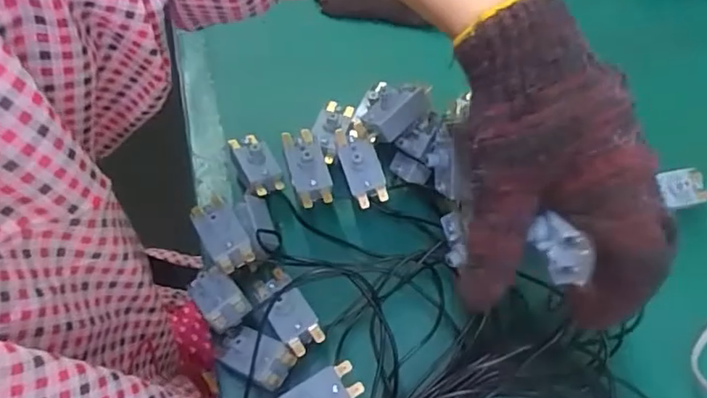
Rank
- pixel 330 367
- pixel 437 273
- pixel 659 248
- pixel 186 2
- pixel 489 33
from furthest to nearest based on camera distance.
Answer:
pixel 437 273
pixel 330 367
pixel 186 2
pixel 489 33
pixel 659 248

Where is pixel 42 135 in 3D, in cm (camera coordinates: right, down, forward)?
(-11.5, -2.4, 21.9)

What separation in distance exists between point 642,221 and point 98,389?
0.227 meters

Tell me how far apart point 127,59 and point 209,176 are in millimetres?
203

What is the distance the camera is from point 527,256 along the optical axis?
0.353 meters

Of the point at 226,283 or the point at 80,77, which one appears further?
the point at 226,283

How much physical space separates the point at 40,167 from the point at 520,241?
7.65 inches

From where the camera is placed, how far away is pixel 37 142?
8.59 inches

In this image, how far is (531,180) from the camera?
0.802 feet

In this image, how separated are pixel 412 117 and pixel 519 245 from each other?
0.677 ft

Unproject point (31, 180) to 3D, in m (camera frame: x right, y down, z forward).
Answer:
(-0.120, -0.007, 0.222)

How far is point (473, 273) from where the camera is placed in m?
0.256

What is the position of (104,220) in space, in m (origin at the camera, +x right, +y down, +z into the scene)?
(-0.110, 0.010, 0.262)

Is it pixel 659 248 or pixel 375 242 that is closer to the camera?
pixel 659 248

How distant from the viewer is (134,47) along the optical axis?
0.919ft

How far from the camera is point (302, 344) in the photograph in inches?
15.26

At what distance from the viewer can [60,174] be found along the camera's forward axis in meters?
0.229

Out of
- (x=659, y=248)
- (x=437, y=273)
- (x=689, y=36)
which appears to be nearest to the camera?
(x=659, y=248)

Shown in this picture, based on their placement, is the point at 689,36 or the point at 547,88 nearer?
the point at 547,88

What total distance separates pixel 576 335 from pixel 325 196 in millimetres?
197

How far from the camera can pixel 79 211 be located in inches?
9.63

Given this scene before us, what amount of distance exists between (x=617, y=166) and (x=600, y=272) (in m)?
0.045

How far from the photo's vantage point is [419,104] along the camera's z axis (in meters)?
0.434
